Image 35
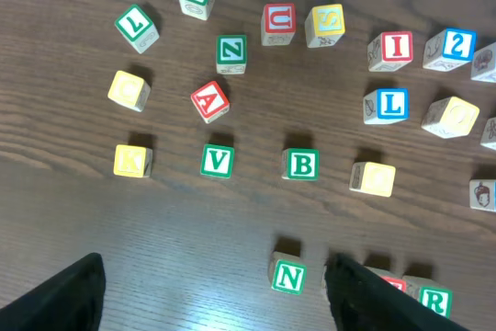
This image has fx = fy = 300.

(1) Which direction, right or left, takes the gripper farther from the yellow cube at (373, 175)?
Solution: left
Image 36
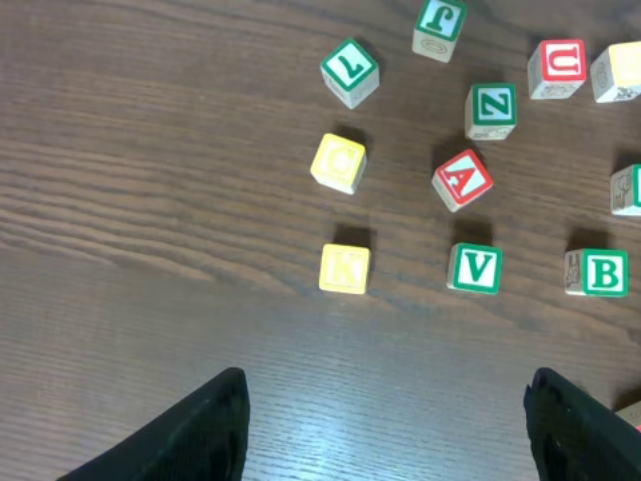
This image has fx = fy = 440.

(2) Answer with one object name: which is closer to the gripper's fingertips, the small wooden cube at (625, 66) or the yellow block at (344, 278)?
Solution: the yellow block
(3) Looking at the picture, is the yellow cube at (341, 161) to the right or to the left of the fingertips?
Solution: left
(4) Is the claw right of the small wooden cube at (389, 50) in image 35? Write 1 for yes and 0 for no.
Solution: 0
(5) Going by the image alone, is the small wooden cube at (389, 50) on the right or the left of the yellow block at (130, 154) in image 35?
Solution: right
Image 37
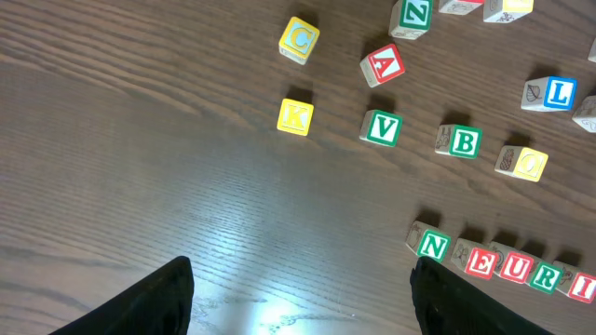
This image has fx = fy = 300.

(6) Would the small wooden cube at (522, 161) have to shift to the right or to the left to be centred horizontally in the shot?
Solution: left
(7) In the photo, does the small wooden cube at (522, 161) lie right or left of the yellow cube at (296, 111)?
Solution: right
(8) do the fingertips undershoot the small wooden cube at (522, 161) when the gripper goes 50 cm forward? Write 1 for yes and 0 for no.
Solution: 0
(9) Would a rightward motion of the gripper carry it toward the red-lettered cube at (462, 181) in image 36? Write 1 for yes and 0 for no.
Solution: 1
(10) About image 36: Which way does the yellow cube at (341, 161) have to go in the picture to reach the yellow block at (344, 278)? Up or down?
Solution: down
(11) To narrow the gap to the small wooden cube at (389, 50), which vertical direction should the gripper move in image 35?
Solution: up
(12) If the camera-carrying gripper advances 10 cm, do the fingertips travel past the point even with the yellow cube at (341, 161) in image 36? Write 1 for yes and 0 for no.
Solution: 0
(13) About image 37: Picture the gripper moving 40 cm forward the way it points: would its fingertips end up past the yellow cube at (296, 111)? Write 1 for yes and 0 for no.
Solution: 1
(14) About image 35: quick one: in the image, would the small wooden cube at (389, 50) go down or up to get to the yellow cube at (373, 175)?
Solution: down
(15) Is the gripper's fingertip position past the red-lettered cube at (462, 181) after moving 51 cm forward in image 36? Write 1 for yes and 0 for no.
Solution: 1
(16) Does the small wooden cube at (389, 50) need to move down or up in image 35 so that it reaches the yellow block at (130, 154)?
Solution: down
